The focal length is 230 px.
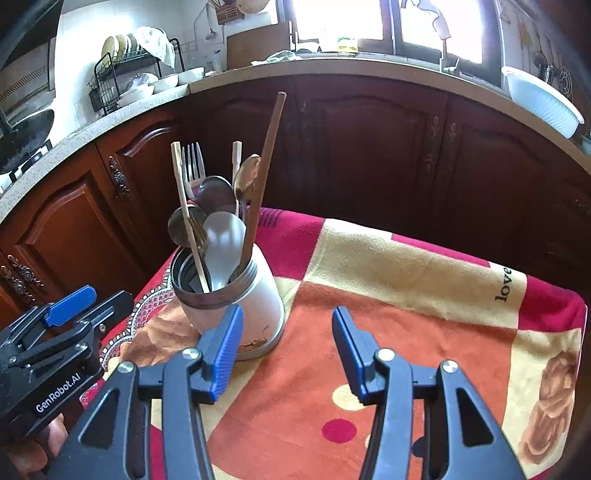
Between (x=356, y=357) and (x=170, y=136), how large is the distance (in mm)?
834

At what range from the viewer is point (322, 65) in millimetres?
416

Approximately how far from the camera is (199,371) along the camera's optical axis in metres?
0.070

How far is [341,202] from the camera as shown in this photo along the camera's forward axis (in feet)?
2.305

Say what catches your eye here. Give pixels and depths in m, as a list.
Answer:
- metal spoons (218, 192): 0.190 m

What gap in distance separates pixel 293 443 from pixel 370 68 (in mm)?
692

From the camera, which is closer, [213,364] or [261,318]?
[213,364]

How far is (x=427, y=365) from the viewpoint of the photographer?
20.5cm

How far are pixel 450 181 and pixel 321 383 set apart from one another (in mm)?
598

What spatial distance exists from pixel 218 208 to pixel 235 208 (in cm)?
1.6

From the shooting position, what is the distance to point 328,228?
1.004 ft

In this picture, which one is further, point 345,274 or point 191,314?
point 345,274

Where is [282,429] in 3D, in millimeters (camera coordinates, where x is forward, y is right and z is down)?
(182, -2, 183)

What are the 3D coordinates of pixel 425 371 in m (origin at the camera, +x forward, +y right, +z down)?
(0.068, 0.055, 0.047)

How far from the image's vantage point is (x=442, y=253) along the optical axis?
25.1cm

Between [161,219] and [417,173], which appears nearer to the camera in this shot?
[417,173]

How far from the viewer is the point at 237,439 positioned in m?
0.176

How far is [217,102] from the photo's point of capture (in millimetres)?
620
